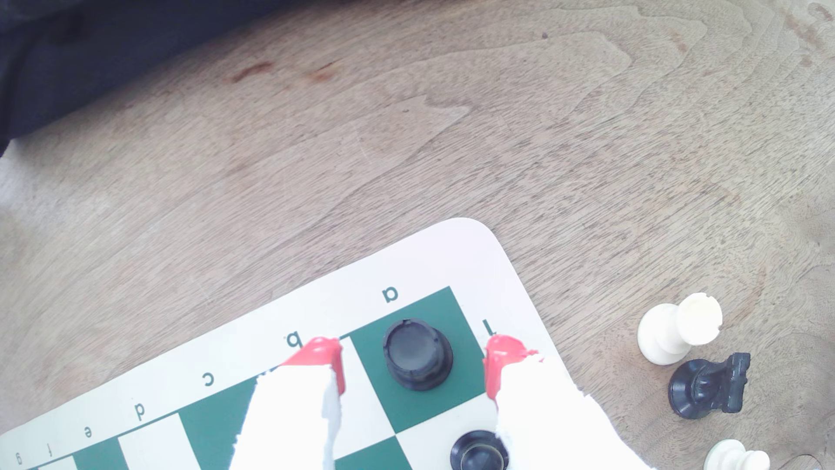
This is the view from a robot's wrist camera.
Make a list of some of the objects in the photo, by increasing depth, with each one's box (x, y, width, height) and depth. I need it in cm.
1. black chess pawn: [383, 319, 70, 72], 14.3 cm
2. black chess pawn: [668, 352, 82, 67], 14.8 cm
3. white chess pawn: [637, 293, 85, 72], 15.7 cm
4. green white chessboard: [0, 218, 558, 252], 17.1 cm

